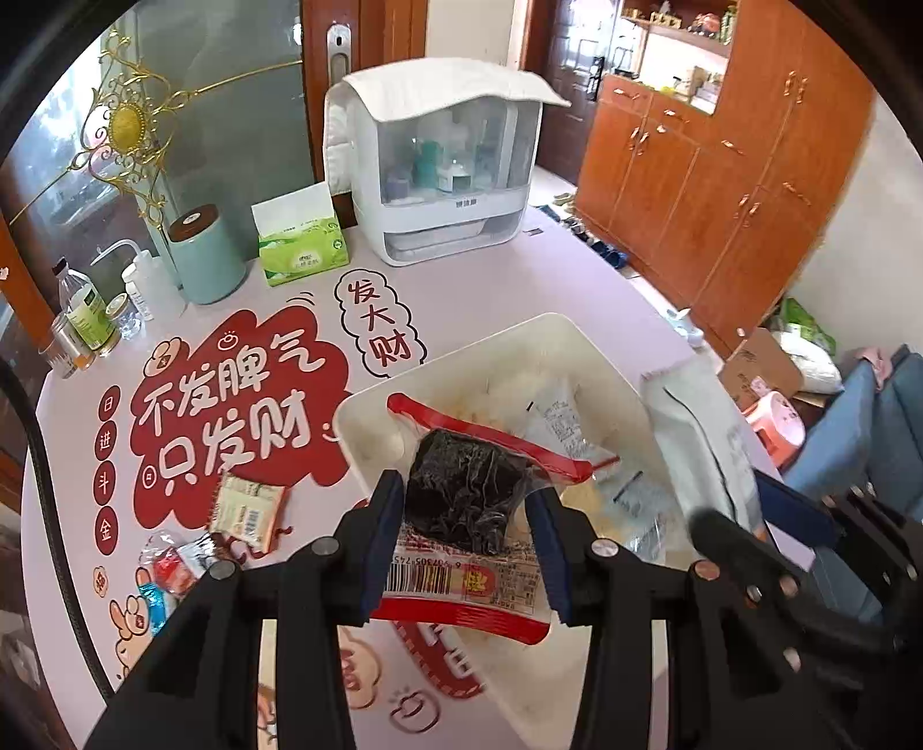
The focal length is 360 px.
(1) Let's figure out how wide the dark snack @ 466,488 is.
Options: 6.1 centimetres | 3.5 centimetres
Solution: 3.5 centimetres
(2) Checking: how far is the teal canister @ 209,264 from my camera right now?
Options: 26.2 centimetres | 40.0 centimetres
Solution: 40.0 centimetres
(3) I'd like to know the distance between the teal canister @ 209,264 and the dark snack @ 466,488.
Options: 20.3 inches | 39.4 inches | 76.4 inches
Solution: 20.3 inches
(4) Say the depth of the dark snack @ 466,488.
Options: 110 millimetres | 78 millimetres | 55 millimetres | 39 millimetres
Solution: 110 millimetres
